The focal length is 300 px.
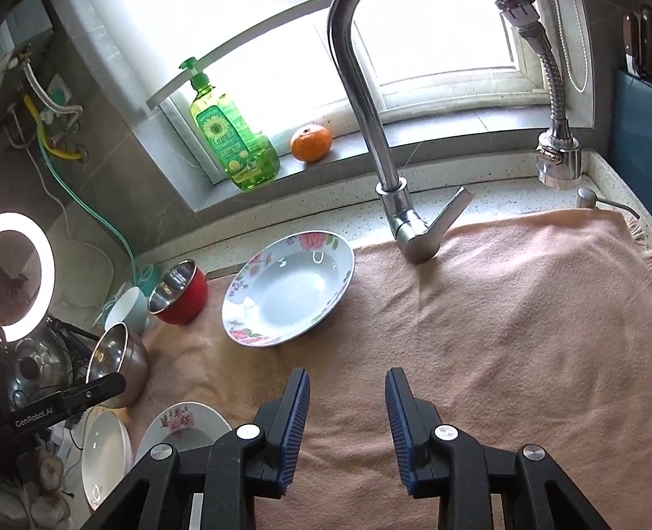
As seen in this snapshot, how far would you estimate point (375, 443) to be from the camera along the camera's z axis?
0.692 feet

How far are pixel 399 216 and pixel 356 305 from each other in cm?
11.3

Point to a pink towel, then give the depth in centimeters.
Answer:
(512, 326), 22.1 centimeters

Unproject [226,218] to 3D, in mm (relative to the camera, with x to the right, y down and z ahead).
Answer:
(-209, -100, 593)

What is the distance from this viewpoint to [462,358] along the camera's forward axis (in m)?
0.228

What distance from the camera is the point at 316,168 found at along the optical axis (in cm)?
49.1

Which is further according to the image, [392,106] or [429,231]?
[392,106]

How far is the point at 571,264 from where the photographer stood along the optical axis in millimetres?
226

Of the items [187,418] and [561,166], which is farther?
[187,418]

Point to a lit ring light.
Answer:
(8, 276)

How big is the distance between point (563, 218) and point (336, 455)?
35.2cm

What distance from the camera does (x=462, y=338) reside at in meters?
0.239

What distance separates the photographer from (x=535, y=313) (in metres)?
0.218

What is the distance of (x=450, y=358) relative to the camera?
234 millimetres

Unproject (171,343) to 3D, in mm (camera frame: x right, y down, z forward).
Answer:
(-248, 117, 413)

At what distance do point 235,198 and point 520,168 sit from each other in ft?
1.710

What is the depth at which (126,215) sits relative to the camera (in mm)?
635

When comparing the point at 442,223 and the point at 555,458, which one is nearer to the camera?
the point at 555,458

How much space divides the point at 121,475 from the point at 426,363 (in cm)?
45.9
